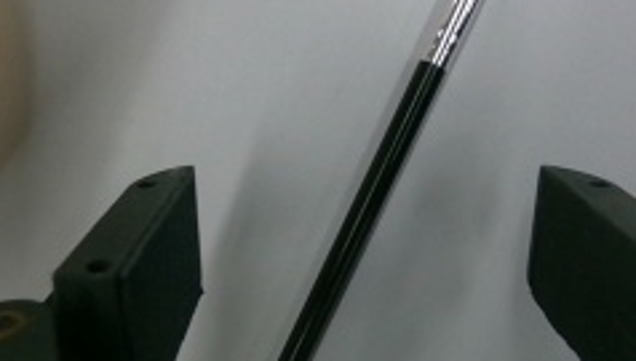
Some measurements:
[request] please estimate depth for the brush near (380, 167)
Roughly is fine.
[reply] 5 inches
[request] How far apart are the surface at (613, 292) and the surface at (105, 116) in real space, point to point? Roughly is fine.
[reply] 4 inches
[request] Estimate the camera's range to the surface at (613, 292). Roughly is fine.
[reply] 3 inches
[request] What's the camera depth reading for the surface at (105, 116)? Roughly is fine.
[reply] 5 inches
[request] If I'm looking through this camera, how far away is the surface at (255, 172)? Roughly is fine.
[reply] 5 inches
[request] Let me know the depth of the surface at (591, 260). Roughly is fine.
[reply] 3 inches
[request] Tell me by how much the surface at (501, 196) is farther from the camera than the surface at (49, 324). Roughly is fine.
[reply] 2 inches
